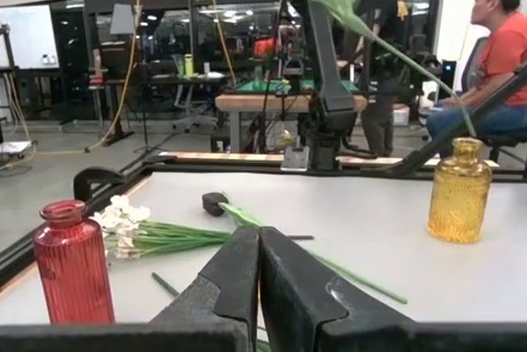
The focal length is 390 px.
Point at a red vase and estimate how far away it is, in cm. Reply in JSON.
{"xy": [68, 247], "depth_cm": 28.8}
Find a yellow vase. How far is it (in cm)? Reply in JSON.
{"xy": [461, 173], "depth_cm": 47.2}
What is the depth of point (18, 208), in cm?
295.8
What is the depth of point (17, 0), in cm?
525.4
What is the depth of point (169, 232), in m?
0.519
